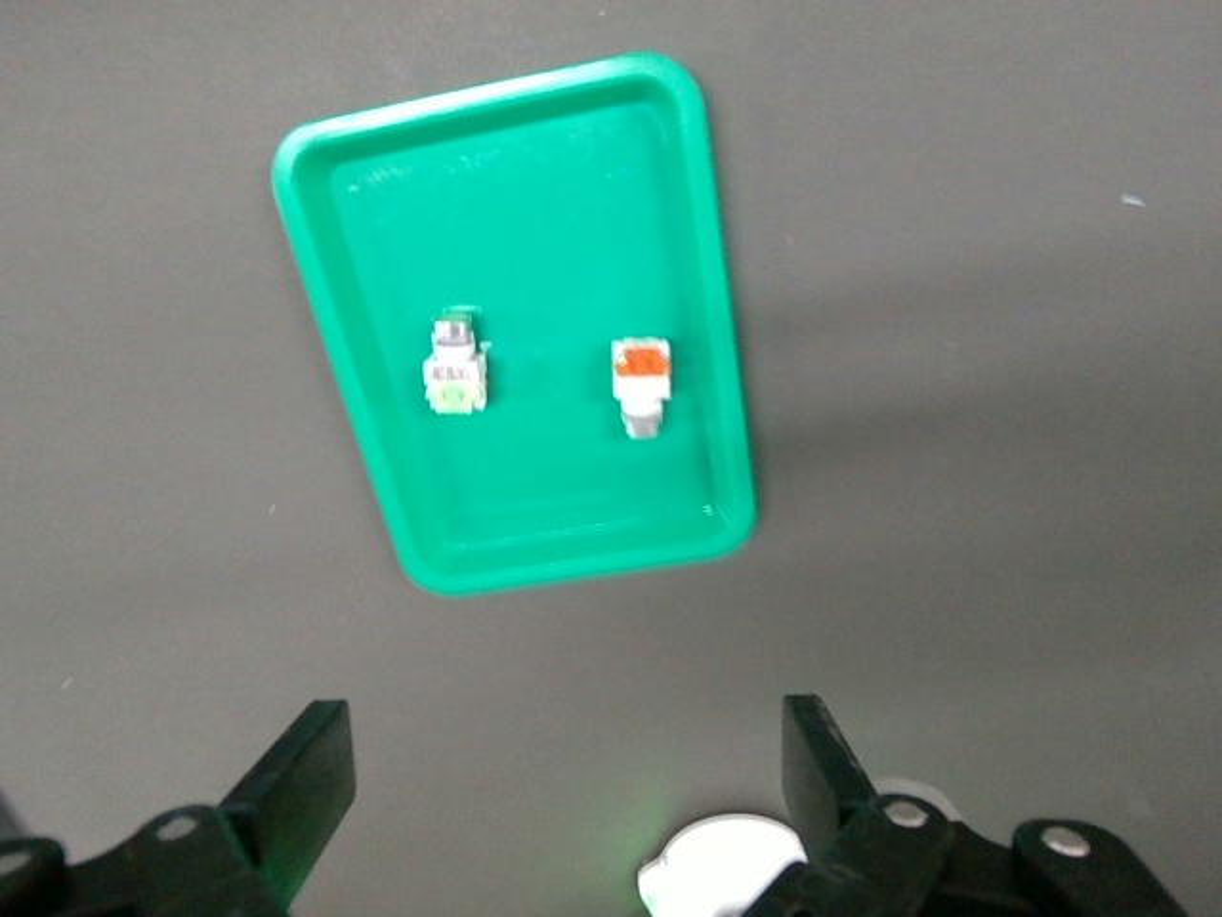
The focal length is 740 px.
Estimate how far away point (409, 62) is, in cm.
44.7
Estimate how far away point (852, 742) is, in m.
0.65
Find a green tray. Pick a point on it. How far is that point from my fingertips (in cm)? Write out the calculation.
Where the fingertips would meet: pixel (570, 746), depth ~ 16.4 cm
Green tray: pixel (545, 201), depth ~ 47.7 cm
Forward = object depth - fingertip depth = 47.7 - 16.4 = 31.3 cm
Right of the fingertips ~ -3.6 cm
Down from the fingertips ~ -23.3 cm
Total distance = sqrt(forward**2 + right**2 + down**2) = sqrt(31.3**2 + (-3.6)**2 + (-23.3)**2) = 39.2 cm
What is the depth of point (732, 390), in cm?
49.7
